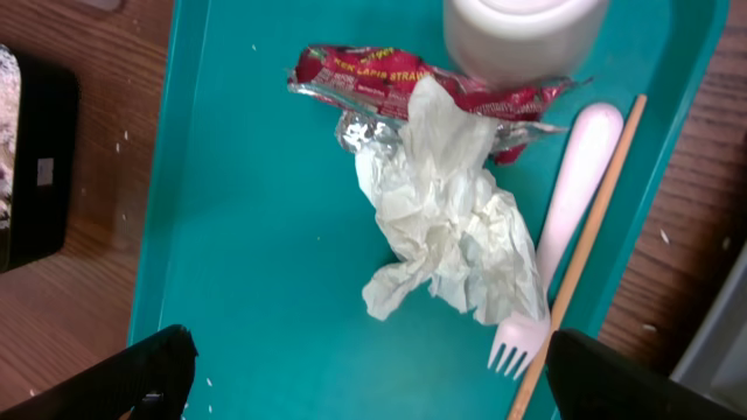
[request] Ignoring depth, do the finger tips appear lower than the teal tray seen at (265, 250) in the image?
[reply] yes
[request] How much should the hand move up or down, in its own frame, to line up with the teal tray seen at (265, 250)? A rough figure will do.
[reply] down by 7 centimeters
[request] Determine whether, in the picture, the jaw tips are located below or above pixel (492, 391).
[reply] above
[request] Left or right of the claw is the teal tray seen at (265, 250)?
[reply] left
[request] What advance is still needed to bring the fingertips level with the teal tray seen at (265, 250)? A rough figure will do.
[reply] 16 centimeters
